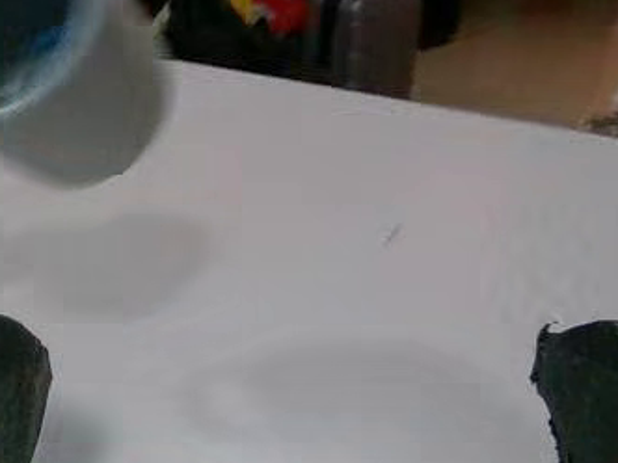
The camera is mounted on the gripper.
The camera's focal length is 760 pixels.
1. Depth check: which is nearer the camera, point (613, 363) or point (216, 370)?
point (613, 363)
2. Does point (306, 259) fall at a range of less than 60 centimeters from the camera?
yes
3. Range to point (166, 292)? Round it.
38 centimeters
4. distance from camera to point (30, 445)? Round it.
9 centimeters
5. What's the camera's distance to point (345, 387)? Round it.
33 centimeters
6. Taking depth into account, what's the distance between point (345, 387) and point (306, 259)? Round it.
11 centimeters
